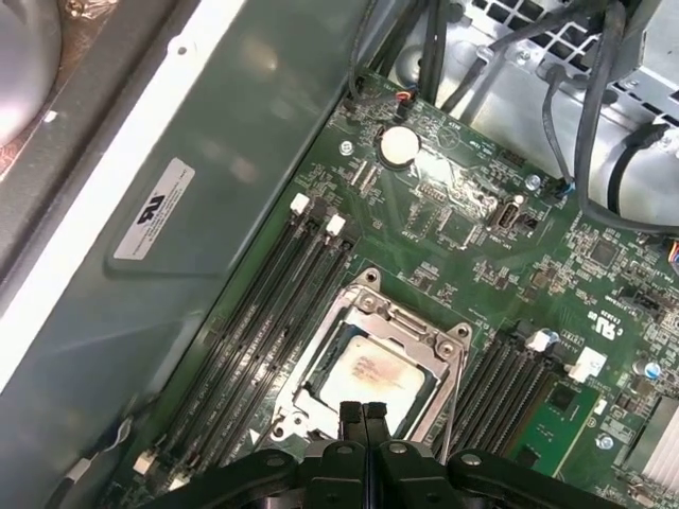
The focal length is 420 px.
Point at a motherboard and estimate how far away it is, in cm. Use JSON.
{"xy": [422, 273], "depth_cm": 22.1}
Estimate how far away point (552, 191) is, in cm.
21.2
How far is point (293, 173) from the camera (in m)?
0.223
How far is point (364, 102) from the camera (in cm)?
21.3
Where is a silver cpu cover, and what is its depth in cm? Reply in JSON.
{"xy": [373, 350], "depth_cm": 21.1}
